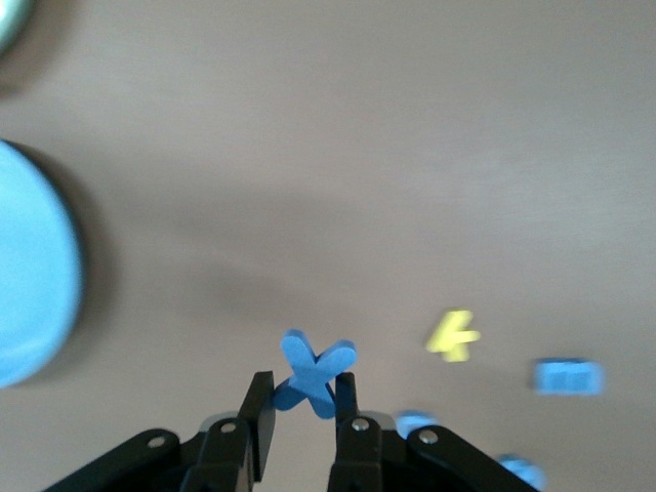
Is the blue X-shaped letter near x=316, y=376 farther from the camera than the spot at pixel x=200, y=227, or is it the other way around?
the spot at pixel x=200, y=227

Determine whether the spot at pixel x=96, y=305 is positioned farther from the camera than the spot at pixel x=532, y=122. Yes or no?
yes

Please give distance of the spot at pixel x=319, y=180 from the blue X-shaped letter near x=316, y=376. I need it in centimeters.
16.0 cm

